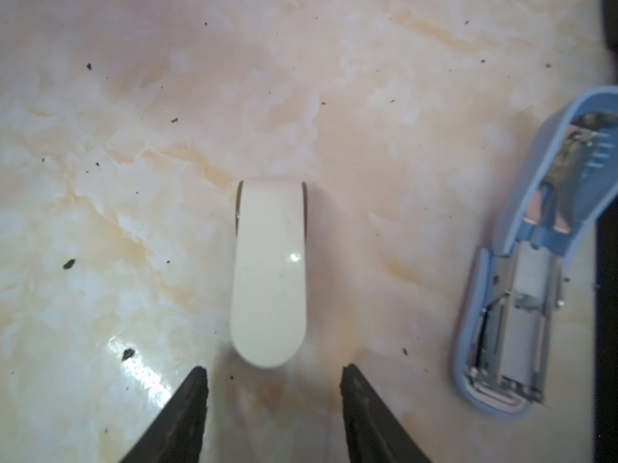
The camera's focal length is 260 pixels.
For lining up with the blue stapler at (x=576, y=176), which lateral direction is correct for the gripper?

right

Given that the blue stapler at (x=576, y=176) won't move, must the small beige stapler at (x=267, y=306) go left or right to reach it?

right

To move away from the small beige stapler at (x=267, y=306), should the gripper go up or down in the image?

down

